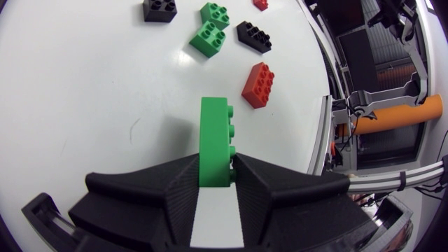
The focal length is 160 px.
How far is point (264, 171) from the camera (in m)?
0.07
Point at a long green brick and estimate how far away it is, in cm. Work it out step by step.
Pixel: (217, 152)
Edge pixels: (217, 98), (217, 186)
Size in pixels = 186 - 98 = 88 px
Actual size ≈ 6.3 cm
Depth = focal length · actual size / size in pixels = 160 · 6.3 / 88 = 11.5 cm
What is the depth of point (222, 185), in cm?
9.7
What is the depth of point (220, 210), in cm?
15.5
